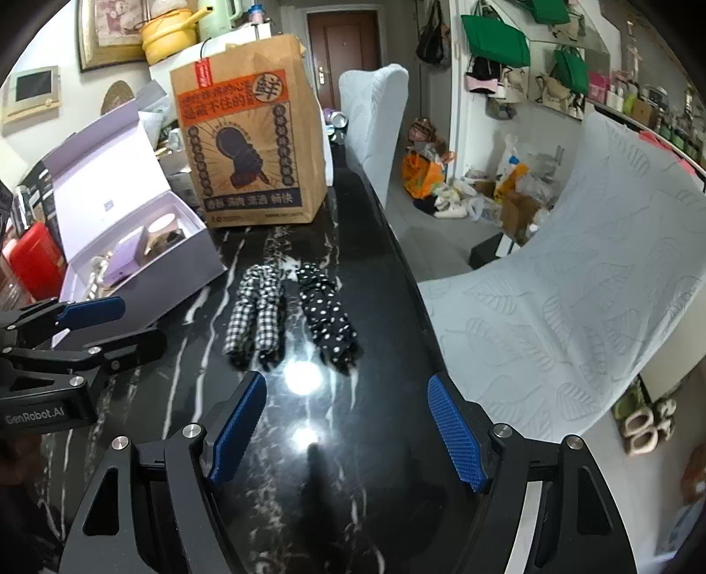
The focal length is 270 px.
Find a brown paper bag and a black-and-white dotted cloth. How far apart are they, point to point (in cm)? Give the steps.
Brown paper bag: pixel (248, 112), depth ≈ 22.6 cm
Black-and-white dotted cloth: pixel (332, 330), depth ≈ 18.7 cm
Difference in the image plane ≈ 24.1 cm
Depth difference = 22.6 − 18.7 = 3.9 cm
Distance = √(difference in the image plane² + depth difference²) = √(24.1² + 3.9²) = 24.4 cm
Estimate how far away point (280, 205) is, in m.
0.308
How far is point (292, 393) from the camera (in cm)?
18.0
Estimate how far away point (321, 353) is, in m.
0.201
